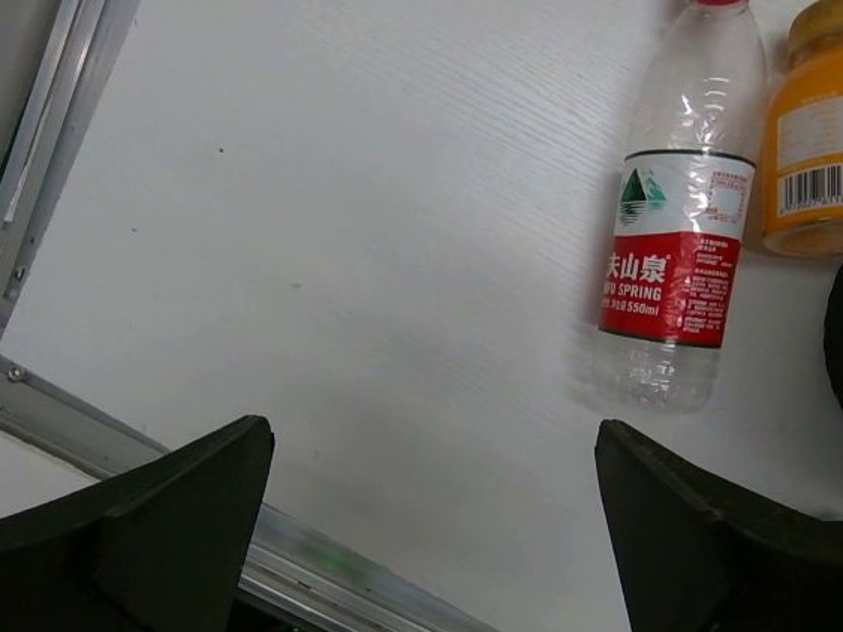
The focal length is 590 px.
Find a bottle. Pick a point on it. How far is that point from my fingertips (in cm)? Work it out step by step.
Where the fingertips would meet: at (430, 431), depth ~ 14.9 cm
Bottle: at (697, 123), depth ~ 27.2 cm
Ahead = object depth - fingertip depth = 27.2 - 14.9 = 12.3 cm
Right of the fingertips ~ 12.0 cm
Down from the fingertips ~ -12.9 cm
Distance = sqrt(ahead**2 + right**2 + down**2) = sqrt(12.3**2 + 12.0**2 + (-12.9)**2) = 21.5 cm
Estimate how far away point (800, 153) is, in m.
0.269
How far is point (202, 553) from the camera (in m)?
0.112
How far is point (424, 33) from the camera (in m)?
0.326
